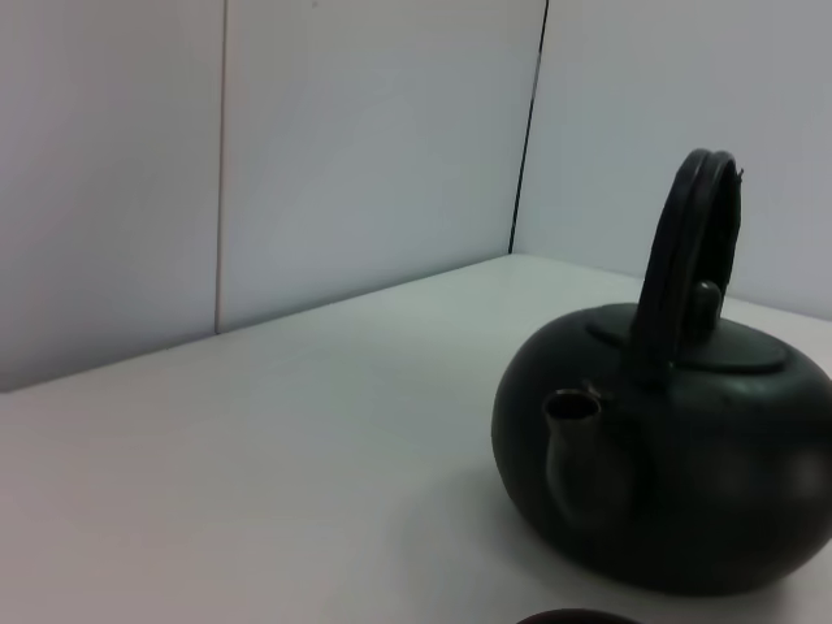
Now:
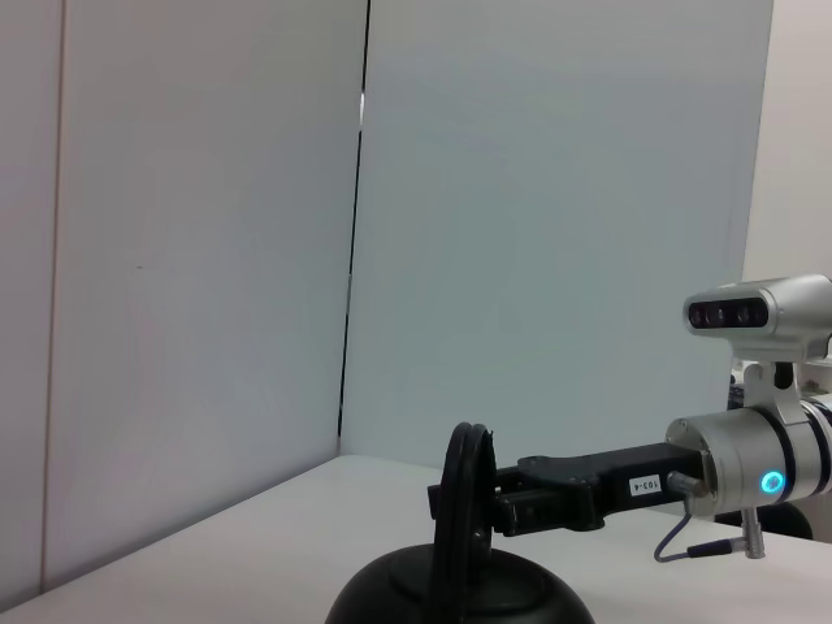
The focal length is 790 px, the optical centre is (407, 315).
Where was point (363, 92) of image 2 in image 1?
out of view
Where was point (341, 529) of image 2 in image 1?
[515, 316]
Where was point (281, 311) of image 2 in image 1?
[463, 80]
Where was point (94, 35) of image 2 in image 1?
out of view
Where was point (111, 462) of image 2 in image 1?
[284, 216]
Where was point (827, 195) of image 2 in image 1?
out of view
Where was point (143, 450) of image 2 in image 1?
[316, 210]
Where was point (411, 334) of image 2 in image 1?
[606, 121]
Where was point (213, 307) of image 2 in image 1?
[392, 63]
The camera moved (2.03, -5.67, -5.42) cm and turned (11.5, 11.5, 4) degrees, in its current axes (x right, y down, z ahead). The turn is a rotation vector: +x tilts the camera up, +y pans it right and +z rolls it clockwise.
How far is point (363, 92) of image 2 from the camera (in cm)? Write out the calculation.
Match in image 1: out of view, so can't triangulate
Depth by eye ≈ 87.6 cm
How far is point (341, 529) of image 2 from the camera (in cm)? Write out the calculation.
Match in image 1: (515, 316)
Lens distortion: small
Without the rotation = (515, 316) rotated by (-11.5, -11.5, -4) degrees = (361, 474)
Parallax in y = 474 − 529 = -55 px
Pixels from centre = 474 − 315 = 159 px
Depth = (focal length × move down − pixels from centre × move ahead) ÷ parallax = (790 × (-5.67) − 159 × (-5.42)) ÷ (-55) = (-4479.3 − (-861.78)) ÷ (-55) = -3617.52 ÷ (-55) = 65.8 cm
